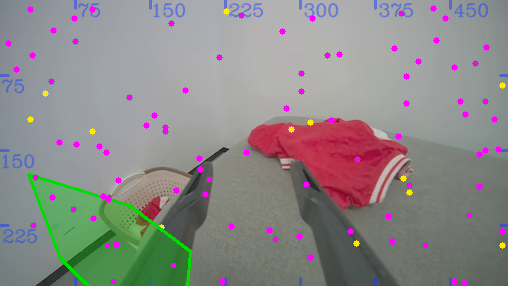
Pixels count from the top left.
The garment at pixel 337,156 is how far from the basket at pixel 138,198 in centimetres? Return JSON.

{"answer_cm": 69.9}

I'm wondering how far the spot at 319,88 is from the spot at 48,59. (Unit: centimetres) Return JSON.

{"answer_cm": 70.7}

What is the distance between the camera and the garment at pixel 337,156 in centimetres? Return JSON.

{"answer_cm": 28.8}

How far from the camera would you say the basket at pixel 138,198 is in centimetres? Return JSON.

{"answer_cm": 69.9}

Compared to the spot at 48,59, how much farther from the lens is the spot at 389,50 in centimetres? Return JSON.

{"answer_cm": 9.9}

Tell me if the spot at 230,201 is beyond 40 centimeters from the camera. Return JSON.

{"answer": false}

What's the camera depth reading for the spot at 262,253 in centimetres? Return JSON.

{"answer_cm": 22.7}

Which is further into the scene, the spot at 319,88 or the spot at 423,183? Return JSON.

{"answer": "spot at 319,88"}

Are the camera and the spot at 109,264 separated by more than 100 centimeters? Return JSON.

{"answer": false}

